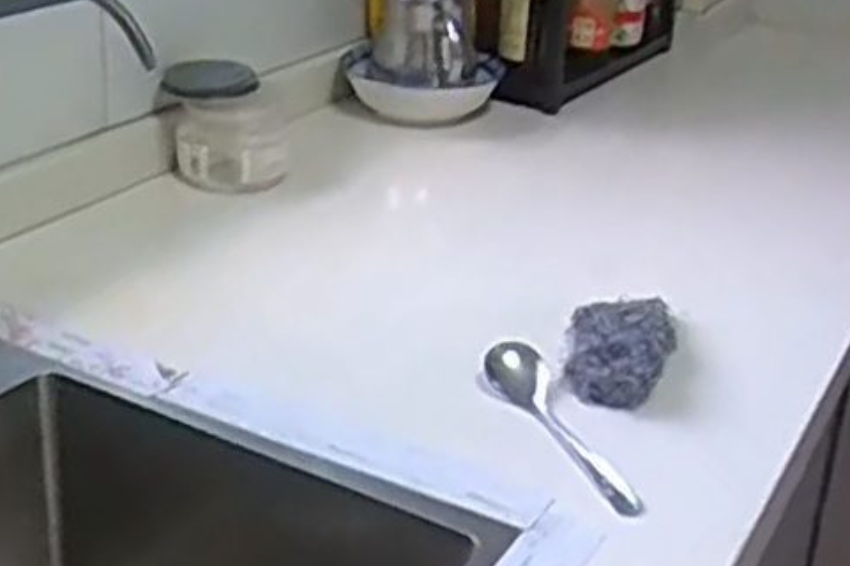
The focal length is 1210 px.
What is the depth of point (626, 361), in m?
0.782
